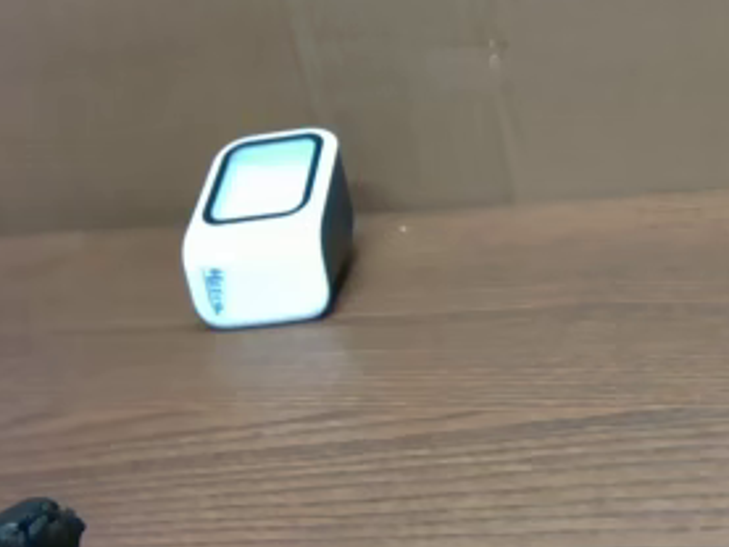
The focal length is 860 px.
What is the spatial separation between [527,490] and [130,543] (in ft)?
0.590

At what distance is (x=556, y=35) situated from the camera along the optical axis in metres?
0.578

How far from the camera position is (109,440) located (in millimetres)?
492

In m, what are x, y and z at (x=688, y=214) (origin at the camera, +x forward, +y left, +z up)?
(0.564, -0.225, 0.041)

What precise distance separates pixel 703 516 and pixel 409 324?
0.231 m

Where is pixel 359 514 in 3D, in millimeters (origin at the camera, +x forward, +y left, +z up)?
(387, 0, -106)

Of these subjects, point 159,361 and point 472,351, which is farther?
point 159,361

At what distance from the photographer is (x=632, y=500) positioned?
0.347m

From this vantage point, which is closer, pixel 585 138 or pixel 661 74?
pixel 661 74

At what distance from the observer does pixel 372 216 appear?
0.690m

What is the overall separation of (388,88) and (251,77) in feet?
0.370

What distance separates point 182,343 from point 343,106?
221 mm

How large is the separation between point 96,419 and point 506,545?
26.6cm

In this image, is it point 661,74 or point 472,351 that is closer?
point 472,351

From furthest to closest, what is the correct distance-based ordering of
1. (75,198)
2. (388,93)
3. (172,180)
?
(75,198) > (172,180) > (388,93)

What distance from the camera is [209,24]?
26.63 inches

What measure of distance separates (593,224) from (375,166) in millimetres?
189

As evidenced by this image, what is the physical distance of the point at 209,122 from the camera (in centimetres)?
72.2

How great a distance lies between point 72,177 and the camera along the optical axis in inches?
31.70

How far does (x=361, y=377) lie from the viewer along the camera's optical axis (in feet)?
1.587

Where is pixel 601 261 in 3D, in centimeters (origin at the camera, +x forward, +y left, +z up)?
(53.3, -15.2, 0.7)

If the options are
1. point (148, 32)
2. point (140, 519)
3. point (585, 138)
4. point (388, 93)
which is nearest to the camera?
point (140, 519)

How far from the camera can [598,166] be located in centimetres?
61.4
